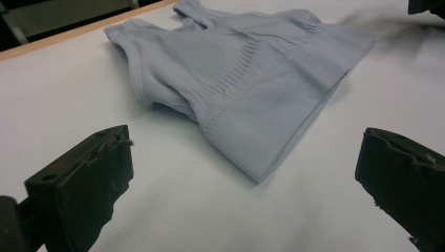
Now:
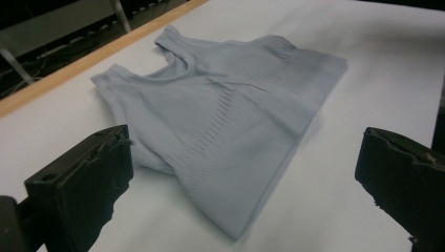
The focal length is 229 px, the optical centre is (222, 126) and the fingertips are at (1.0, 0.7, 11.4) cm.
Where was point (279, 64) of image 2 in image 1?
[304, 33]
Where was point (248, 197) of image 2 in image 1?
[272, 142]
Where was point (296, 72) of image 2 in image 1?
[322, 40]
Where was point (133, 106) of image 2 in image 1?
[149, 47]
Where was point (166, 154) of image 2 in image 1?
[183, 88]
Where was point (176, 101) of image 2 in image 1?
[196, 46]
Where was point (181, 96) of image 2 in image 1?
[201, 42]
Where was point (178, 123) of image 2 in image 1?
[197, 67]
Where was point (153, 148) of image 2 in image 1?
[169, 82]
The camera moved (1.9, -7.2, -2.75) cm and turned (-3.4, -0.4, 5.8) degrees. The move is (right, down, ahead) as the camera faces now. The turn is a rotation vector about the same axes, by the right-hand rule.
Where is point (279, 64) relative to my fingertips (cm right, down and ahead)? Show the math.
Match in image 1: (304, 33)
Lens distortion: small
Without the rotation = (304, 33) rotated by (3.4, 0.4, -5.8) degrees = (297, 8)
Parallax in y = 8 - 64 = -56 px
Pixels from centre = 8 - 126 = -118 px
Depth = (focal length * move down - pixels from centre * move ahead) / parallax = (229 * (-7.2) - (-118) * (-2.75)) / (-56) = (-1648.8 - 324.5) / (-56) = -1973.3 / (-56) = 35.2 cm
Right of the camera = (x - centre x) * depth / focal length = (279 - 222) * 35.2 / 229 = 8.8 cm
Down from the camera = (y - centre y) * depth / focal length = (64 - 126) * 35.2 / 229 = -9.5 cm
From the fingertips = (right, down, depth) - fingertips = (8.8, -9.5, 35.2) - (1.0, 0.7, 11.4) = (7.8, -10.2, 23.8) cm
Between the fingers? no
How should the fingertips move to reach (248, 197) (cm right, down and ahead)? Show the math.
Match in image 1: (272, 142)
Lens distortion: small
Without the rotation = (272, 142) rotated by (3.4, 0.4, -5.8) degrees = (274, 123)
Parallax in y = 123 - 197 = -74 px
Pixels from centre = 123 - 126 = -3 px
Depth = (focal length * move down - pixels from centre * move ahead) / parallax = (229 * (-7.2) - (-3) * (-2.75)) / (-74) = (-1648.8 - 8.25) / (-74) = -1657.05 / (-74) = 22.4 cm
Right of the camera = (x - centre x) * depth / focal length = (248 - 222) * 22.4 / 229 = 2.5 cm
Down from the camera = (y - centre y) * depth / focal length = (197 - 126) * 22.4 / 229 = 6.9 cm
From the fingertips = (right, down, depth) - fingertips = (2.5, 6.9, 22.4) - (1.0, 0.7, 11.4) = (1.5, 6.2, 11.0) cm
Between the fingers? no
